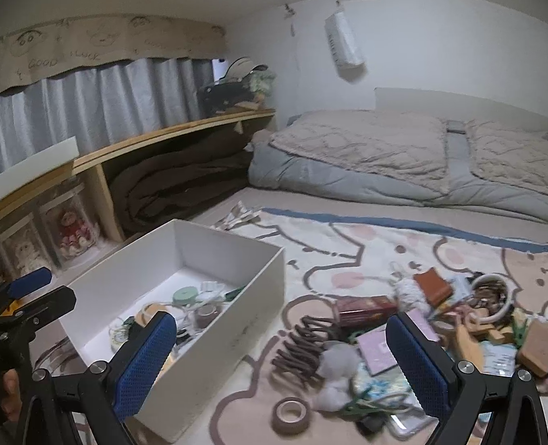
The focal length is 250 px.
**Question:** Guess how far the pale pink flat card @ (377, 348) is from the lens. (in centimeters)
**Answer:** 26.2 centimeters

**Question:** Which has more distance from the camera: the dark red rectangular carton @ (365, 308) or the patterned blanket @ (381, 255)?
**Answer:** the patterned blanket

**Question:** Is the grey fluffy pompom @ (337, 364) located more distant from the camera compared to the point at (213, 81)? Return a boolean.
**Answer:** false

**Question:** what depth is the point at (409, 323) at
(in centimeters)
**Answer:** 8.7 centimeters

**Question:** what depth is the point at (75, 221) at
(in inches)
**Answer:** 23.3 inches

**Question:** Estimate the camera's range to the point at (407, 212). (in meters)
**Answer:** 0.701 meters

